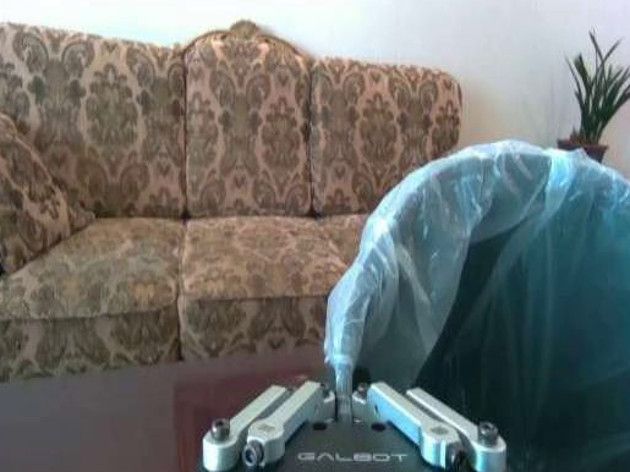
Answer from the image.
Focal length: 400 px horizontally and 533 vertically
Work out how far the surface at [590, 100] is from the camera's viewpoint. about 7.4 feet
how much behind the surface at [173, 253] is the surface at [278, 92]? about 1.3 feet
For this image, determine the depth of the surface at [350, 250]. about 4.8 feet
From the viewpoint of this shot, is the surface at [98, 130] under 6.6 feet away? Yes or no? yes
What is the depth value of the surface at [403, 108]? about 6.0 feet
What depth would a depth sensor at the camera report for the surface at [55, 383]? about 2.4 feet
